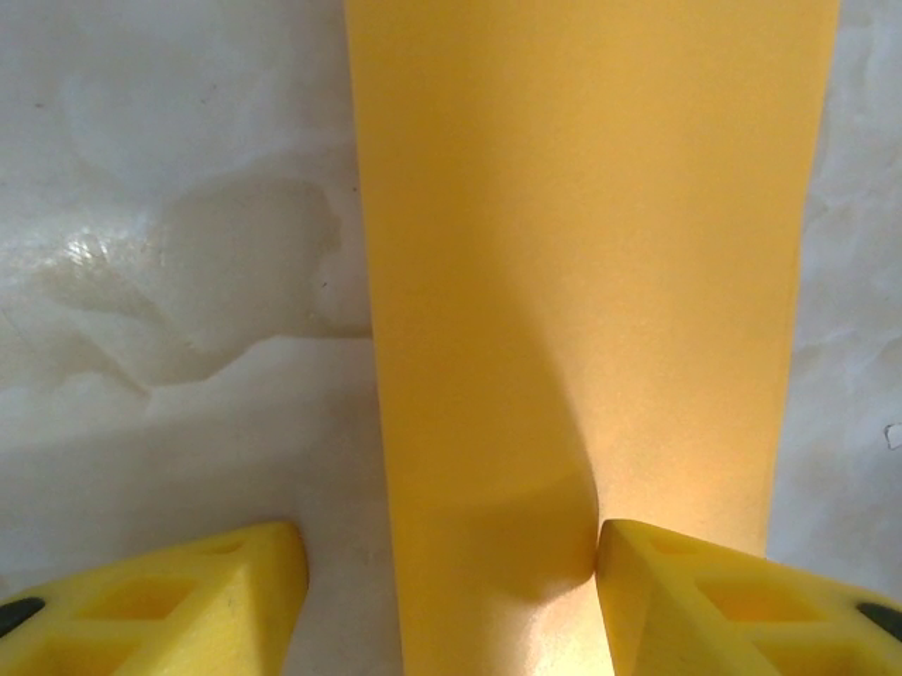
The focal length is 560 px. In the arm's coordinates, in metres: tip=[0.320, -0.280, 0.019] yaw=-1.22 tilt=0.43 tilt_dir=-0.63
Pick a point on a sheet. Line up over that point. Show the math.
Sheet: at (578, 254)
Spot straight below the gripper: (445, 543)
Gap right in the picture: about 0.022 m
Gap up in the picture: about 0.048 m
Picture right, in the arm's axes = (cos(yaw), sin(yaw)) = (cos(-1.22), sin(-1.22)) = (0.344, -0.939)
Picture up, in the arm's axes = (-sin(yaw), cos(yaw)) = (0.939, 0.344)
Move = gap right * picture right + gap up * picture up = 0.022 * (0.344, -0.939) + 0.048 * (0.939, 0.344) = (0.053, -0.004) m
New position = tip + move = (0.320, -0.280) + (0.053, -0.004) = (0.373, -0.284) m
Distance to move = sqrt(0.053^2 + (-0.004)^2) = 0.053 m
Lined up before moving (within 0.02 m)? 0.053 >= 0.02, so no
